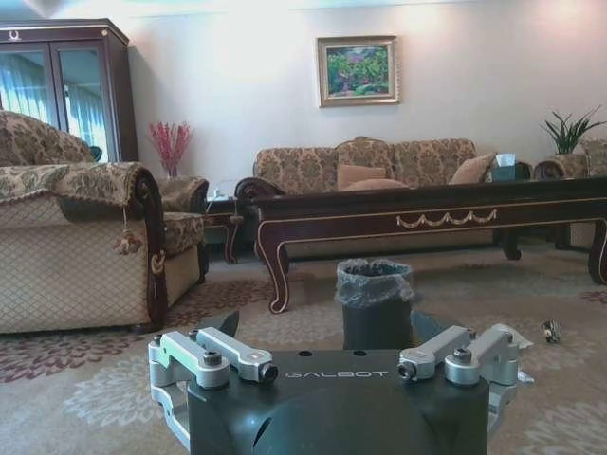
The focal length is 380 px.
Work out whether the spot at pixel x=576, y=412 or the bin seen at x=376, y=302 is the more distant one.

the bin seen at x=376, y=302

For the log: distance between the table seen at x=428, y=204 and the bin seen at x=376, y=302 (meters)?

~0.74 m

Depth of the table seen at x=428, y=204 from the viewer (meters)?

~1.65 m

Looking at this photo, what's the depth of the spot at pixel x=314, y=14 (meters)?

~3.64 m

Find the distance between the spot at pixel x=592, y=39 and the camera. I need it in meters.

~3.79 m

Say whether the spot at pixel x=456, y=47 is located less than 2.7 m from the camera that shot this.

no

